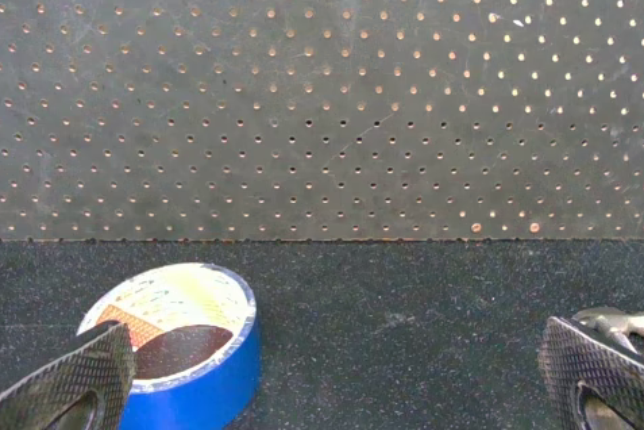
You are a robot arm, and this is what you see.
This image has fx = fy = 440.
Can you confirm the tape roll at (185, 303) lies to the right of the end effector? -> No
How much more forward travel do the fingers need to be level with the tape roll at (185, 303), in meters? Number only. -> 0.140
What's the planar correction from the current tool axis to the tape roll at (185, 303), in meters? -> left by 0.100, down by 0.124
